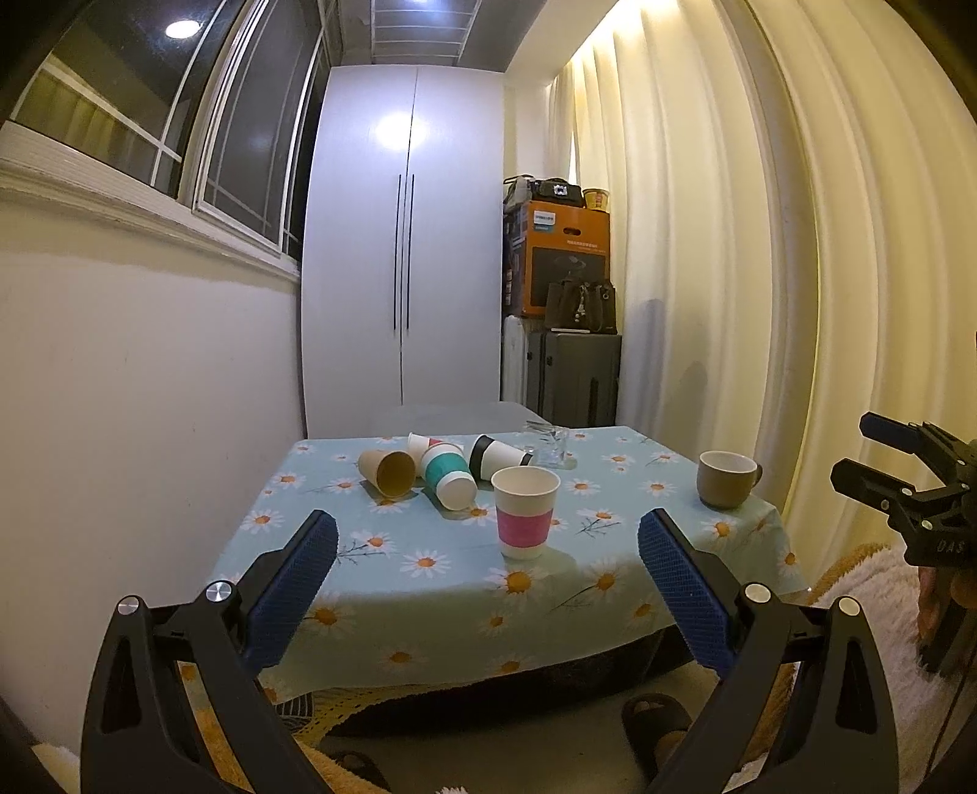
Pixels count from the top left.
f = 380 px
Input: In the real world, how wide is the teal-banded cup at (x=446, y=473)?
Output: It measures about 60 millimetres.
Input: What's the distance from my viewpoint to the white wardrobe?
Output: It's roughly 1685 millimetres from the lens.
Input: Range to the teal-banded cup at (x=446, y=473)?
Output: I'd say 508 millimetres.
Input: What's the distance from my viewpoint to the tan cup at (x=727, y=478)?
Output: Its depth is about 465 millimetres.
